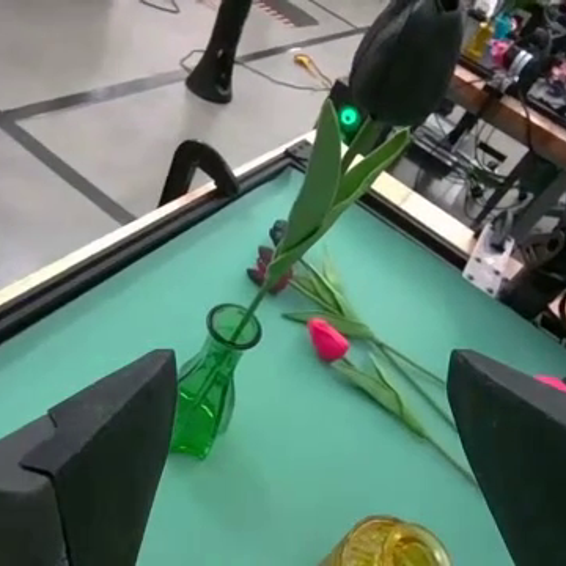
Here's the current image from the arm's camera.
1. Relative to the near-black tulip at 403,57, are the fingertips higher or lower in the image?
lower
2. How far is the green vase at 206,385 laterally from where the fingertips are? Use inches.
left: 2.2 inches
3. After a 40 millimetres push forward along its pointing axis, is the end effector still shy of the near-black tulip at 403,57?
yes
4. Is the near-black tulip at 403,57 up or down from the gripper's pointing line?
up
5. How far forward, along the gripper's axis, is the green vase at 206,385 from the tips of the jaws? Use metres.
0.217 metres
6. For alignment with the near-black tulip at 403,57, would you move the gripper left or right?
right
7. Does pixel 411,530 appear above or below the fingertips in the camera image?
below
